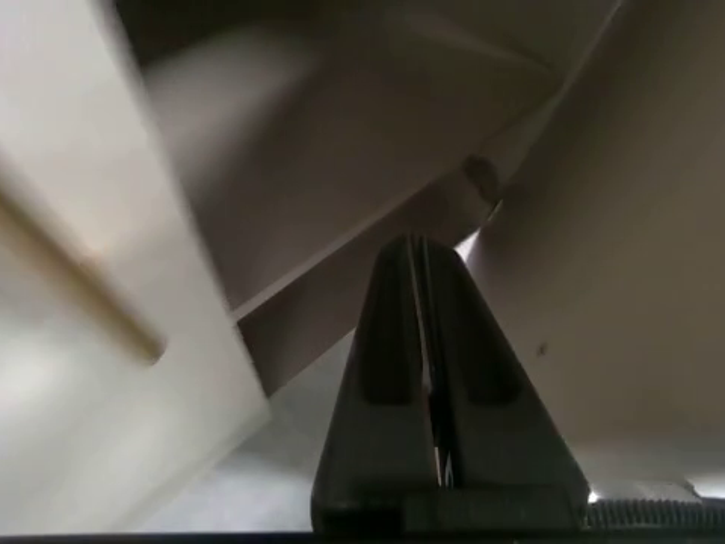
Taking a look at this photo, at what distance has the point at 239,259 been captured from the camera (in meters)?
0.371

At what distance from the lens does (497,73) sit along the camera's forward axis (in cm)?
47.7

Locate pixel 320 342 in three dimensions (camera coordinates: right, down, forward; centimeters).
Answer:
(-5.5, 9.3, 65.8)

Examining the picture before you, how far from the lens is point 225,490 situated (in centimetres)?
64.5

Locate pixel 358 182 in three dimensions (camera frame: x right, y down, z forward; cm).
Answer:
(-0.3, -7.5, 41.2)

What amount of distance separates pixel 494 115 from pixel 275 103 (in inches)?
7.88

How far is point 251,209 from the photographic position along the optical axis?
1.280 feet

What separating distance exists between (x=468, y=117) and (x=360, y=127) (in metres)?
0.102

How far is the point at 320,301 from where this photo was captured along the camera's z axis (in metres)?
0.681

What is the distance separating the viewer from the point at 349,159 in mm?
421

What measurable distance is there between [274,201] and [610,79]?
319mm

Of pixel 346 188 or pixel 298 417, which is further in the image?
pixel 298 417

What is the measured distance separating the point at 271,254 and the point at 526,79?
30.4cm

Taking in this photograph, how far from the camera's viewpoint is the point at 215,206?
388 millimetres

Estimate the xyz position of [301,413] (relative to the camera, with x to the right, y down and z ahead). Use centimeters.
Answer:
(-8.6, 20.0, 70.0)

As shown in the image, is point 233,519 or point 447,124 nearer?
point 447,124

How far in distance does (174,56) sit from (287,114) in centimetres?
11.7

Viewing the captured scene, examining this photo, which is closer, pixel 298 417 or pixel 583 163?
pixel 583 163

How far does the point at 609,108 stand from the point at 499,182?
195mm

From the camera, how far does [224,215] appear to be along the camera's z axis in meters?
0.385

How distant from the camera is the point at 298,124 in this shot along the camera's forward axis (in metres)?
0.432
